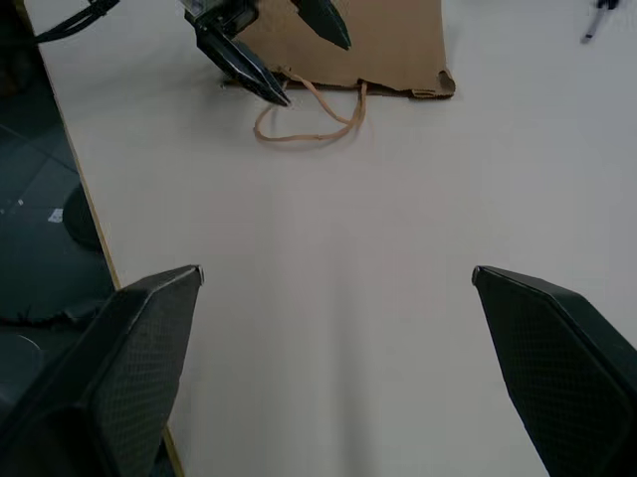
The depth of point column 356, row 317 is 22.2 cm.
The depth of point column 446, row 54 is 38.0 cm.
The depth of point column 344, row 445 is 18.5 cm.
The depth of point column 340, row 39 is 29.0 cm.
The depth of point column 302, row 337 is 21.7 cm.
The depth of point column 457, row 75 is 35.8 cm.
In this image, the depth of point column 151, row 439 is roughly 6.8 cm.
